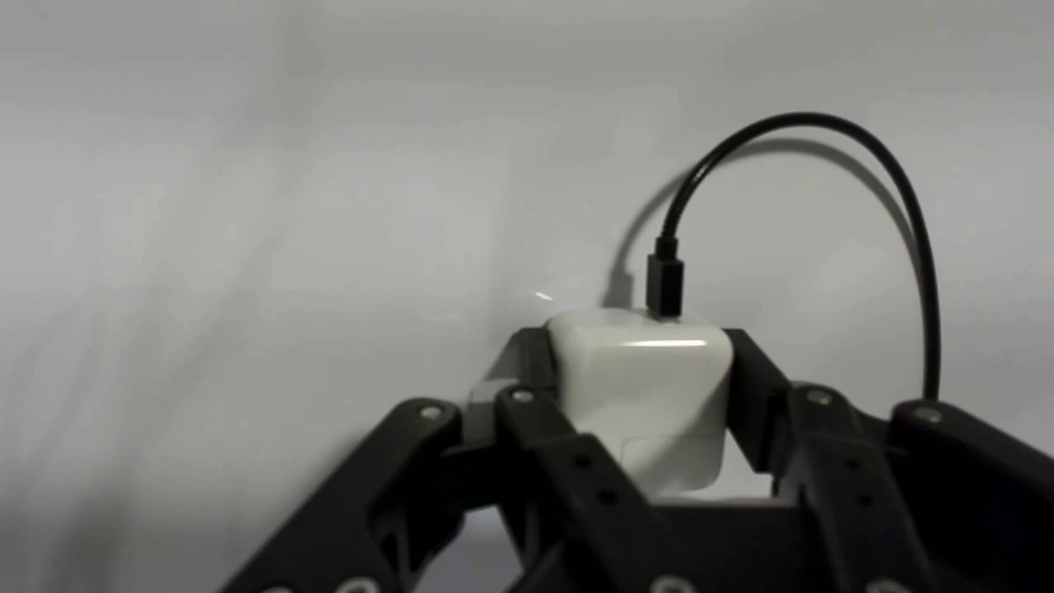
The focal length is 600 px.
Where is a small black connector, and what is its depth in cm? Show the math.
Location: (664, 285)
Opposite edges: (663, 318), (666, 241)
Size in pixels = sqrt((666 - 663)^2 + (318 - 241)^2) = 77 px
Physical size: about 2.1 cm
Distance from the camera = focal length * physical size / size in pixels = 600 * 2.1 / 77 = 16.4 cm
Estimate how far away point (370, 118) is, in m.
0.146
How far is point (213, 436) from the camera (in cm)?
15.0
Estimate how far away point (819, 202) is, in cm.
19.6
